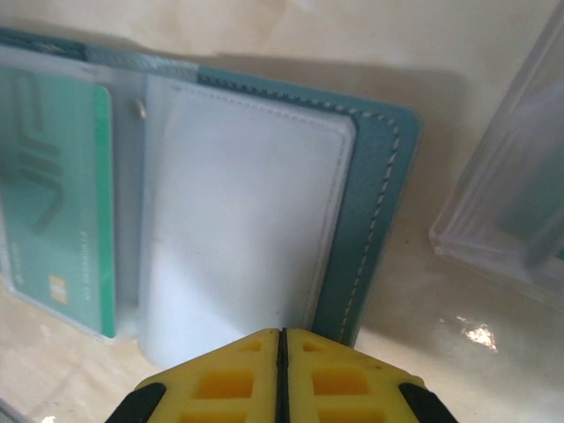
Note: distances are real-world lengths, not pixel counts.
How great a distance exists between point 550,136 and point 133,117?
0.336 ft

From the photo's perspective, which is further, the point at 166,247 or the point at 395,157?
the point at 166,247

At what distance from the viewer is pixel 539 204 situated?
7.5 cm

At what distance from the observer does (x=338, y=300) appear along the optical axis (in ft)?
0.298

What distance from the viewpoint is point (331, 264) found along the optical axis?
0.089 m

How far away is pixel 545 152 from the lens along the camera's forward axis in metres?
0.072

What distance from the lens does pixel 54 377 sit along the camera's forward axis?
17.5cm

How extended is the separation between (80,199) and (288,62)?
0.076 m

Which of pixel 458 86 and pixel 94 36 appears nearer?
pixel 458 86

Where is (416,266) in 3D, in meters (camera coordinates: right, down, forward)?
(0.035, 0.013, 0.089)

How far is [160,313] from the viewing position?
0.119 m

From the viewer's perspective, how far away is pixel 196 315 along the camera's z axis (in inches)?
4.40

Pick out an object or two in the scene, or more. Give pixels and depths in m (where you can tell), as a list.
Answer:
- sleeve [238, 220]: 0.094 m
- clear plastic box [511, 211]

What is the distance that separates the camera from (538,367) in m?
0.086

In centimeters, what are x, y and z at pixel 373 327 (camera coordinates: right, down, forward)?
(2.6, 3.2, 9.9)

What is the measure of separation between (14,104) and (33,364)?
0.462ft
